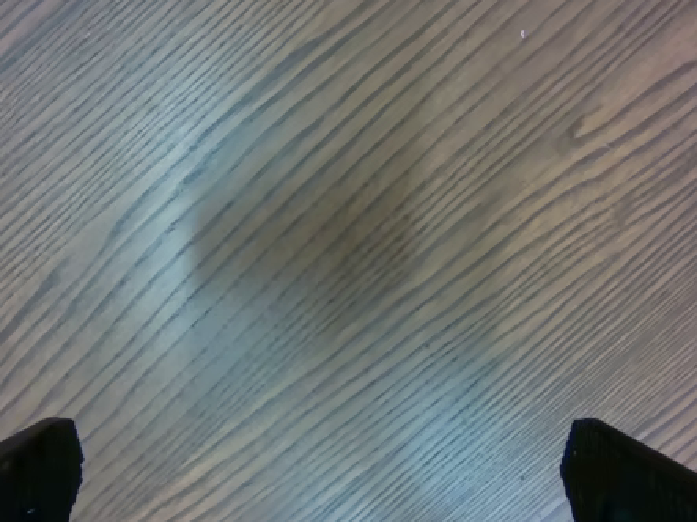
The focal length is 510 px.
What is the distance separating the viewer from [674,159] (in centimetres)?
28.2

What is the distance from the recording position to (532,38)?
0.852 feet

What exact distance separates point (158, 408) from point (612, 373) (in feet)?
0.83

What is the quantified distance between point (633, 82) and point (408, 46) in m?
0.12

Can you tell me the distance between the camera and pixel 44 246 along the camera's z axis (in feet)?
0.78

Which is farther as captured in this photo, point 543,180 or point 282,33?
point 543,180

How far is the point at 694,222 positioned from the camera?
290mm

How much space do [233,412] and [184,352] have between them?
0.137 ft

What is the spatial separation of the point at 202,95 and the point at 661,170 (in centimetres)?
24.2

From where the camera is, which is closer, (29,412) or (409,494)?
(29,412)

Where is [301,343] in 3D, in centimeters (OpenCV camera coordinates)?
(-2.5, 4.3, 26.7)

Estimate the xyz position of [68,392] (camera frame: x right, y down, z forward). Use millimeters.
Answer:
(-144, 68, 252)

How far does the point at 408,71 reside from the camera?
0.25 meters

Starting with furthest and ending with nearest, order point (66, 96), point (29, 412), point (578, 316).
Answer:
point (578, 316) → point (29, 412) → point (66, 96)

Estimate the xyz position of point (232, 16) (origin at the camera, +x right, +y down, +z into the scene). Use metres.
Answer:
(-0.055, -0.115, 0.236)

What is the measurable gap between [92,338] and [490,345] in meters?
0.21

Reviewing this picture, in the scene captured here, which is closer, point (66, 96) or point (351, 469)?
point (66, 96)

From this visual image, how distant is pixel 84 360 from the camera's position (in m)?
0.25

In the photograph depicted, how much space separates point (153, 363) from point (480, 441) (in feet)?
0.61

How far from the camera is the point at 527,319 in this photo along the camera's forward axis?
284 mm

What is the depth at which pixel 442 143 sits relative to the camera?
0.26 m

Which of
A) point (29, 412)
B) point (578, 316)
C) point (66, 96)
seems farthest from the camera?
point (578, 316)

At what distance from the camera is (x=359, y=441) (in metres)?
0.28
